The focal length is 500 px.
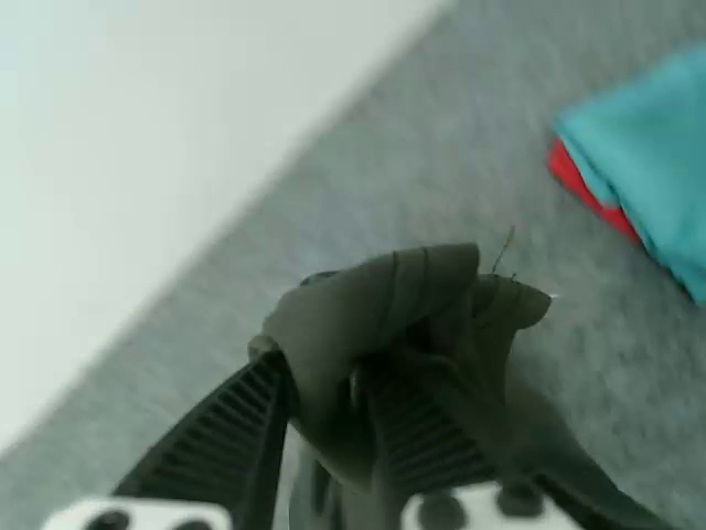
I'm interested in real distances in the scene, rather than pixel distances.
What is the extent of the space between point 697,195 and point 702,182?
11mm

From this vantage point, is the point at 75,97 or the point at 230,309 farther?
the point at 230,309

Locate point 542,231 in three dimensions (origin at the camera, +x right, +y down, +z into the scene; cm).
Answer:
(14.1, -2.6, 37.0)

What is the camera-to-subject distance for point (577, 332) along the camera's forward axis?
0.325m

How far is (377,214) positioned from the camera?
43.0 cm

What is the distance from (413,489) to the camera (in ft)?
0.264

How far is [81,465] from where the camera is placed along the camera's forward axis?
404mm

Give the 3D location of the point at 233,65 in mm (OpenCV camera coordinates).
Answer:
(-108, -183, 456)

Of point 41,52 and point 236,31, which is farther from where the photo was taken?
point 236,31

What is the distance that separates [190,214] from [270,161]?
98 millimetres

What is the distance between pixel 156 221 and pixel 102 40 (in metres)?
0.157

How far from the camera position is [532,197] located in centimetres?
38.8

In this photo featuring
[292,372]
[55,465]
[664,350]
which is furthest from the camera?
[55,465]

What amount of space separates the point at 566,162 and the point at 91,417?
0.440 meters

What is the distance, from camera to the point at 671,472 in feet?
0.893

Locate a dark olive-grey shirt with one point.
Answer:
(408,310)

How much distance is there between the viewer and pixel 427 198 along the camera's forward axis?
42.1 centimetres

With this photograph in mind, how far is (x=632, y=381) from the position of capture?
301 mm
